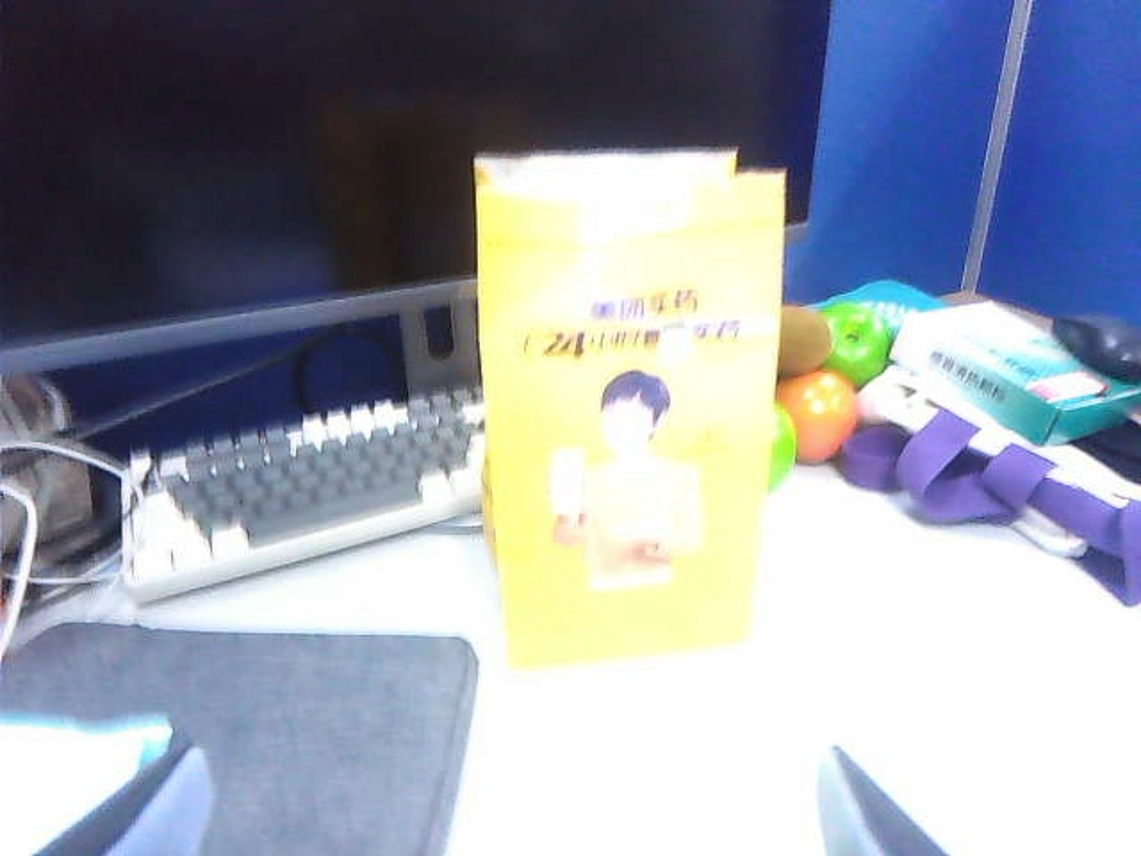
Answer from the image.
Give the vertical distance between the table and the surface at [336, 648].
Its height is 2.5 cm.
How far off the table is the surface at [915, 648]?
Its height is 0.0 cm.
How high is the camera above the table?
The camera is at 34.8 cm.
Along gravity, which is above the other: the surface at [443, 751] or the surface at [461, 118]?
The surface at [461, 118] is higher.
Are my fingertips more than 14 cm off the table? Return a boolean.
True
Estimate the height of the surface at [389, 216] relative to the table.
It's 22.8 cm up.
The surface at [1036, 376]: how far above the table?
Its height is 10.2 cm.
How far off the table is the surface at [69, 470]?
Its height is 7.5 cm.
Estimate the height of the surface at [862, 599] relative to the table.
It's 0.0 cm up.
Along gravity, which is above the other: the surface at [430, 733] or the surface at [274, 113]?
The surface at [274, 113] is higher.
